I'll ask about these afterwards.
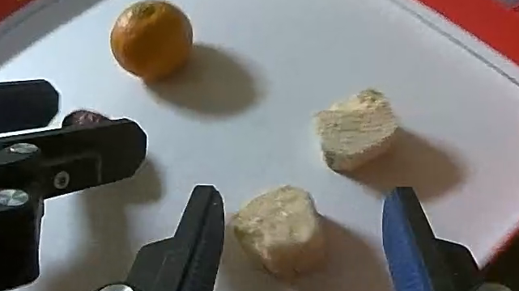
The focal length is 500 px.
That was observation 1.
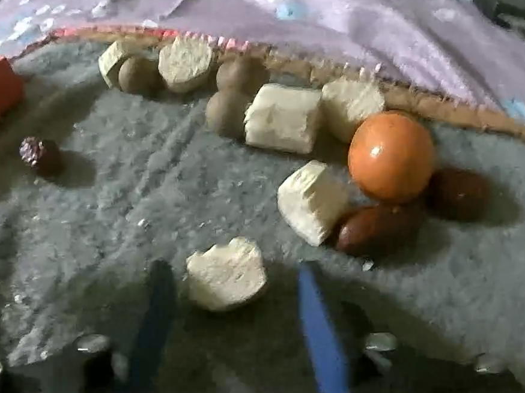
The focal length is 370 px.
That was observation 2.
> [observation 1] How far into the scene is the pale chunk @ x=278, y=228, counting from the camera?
Approximately 13.5 cm.
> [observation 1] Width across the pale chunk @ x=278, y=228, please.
Approximately 2.3 cm.
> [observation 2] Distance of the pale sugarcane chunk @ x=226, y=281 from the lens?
Approximately 11.4 cm.
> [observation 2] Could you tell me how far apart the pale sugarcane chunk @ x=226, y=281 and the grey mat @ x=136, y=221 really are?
Approximately 5.3 cm.
